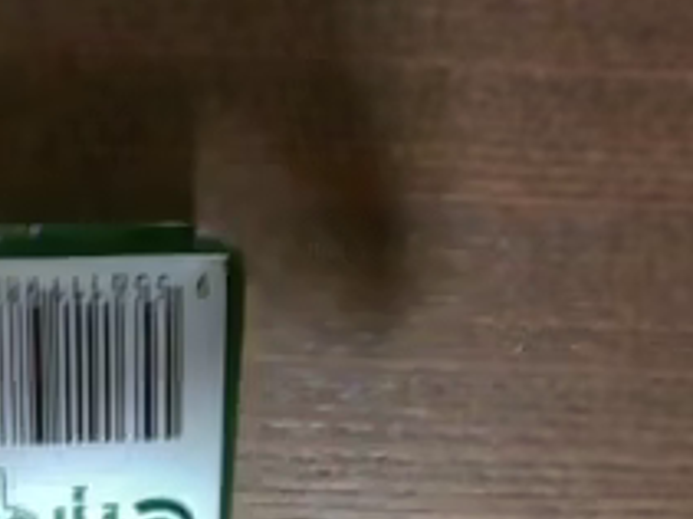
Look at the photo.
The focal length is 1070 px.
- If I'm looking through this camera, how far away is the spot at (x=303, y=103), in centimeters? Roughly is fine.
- Estimated at 13 centimeters.
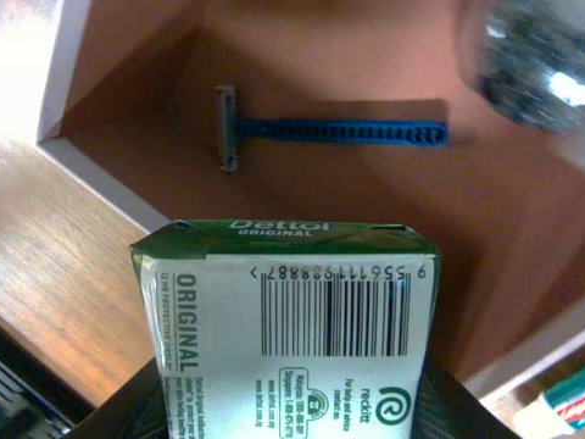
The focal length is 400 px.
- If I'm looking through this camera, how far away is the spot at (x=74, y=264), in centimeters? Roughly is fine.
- Estimated at 31 centimeters.
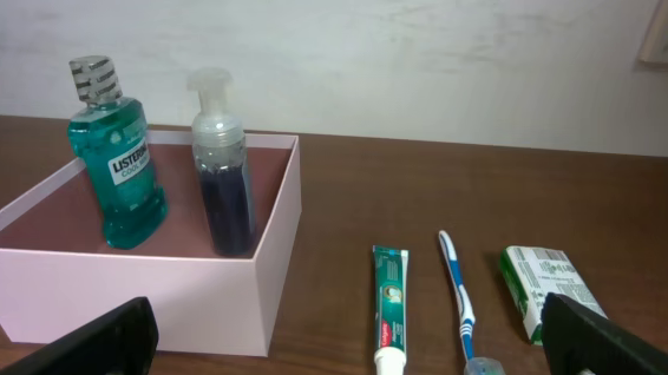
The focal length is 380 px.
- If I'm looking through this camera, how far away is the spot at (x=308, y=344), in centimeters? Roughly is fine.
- Estimated at 29 centimeters.
